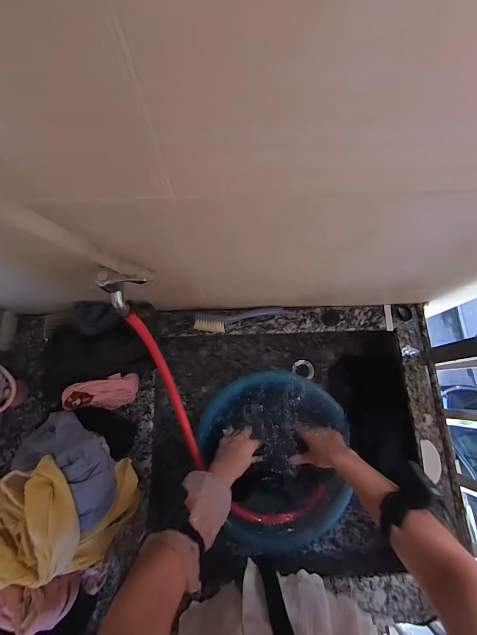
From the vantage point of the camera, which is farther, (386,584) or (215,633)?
(386,584)

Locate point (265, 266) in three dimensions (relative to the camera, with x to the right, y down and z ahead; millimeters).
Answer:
(61, -117, 694)

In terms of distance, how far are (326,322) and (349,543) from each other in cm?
52.3

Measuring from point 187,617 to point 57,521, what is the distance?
269 mm

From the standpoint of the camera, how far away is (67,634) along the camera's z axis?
478 millimetres

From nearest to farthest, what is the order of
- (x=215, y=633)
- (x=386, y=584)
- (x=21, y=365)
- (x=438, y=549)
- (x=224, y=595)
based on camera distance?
(x=438, y=549) → (x=215, y=633) → (x=224, y=595) → (x=386, y=584) → (x=21, y=365)

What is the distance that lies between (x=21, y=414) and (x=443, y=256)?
913 millimetres

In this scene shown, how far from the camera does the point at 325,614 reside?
1.409ft

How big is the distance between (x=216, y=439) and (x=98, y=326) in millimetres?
348

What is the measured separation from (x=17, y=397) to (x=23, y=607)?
1.164ft

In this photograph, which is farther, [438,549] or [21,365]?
[21,365]

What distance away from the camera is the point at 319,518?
0.682m

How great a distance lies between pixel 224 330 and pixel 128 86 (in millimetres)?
444

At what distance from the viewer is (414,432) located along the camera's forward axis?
0.630 meters

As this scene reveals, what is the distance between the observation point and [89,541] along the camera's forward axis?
0.458 m

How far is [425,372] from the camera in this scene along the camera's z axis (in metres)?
0.657

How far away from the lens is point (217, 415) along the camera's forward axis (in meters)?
0.686

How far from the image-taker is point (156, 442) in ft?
2.529

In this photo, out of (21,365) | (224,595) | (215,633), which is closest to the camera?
(215,633)

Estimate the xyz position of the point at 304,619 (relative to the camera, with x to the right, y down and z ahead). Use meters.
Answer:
(0.090, 0.410, 0.409)

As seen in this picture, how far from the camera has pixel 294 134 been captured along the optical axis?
57.5 cm

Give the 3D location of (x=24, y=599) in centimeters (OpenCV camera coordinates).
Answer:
(-30.9, 41.0, 43.7)

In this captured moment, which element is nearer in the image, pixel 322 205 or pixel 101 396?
pixel 101 396
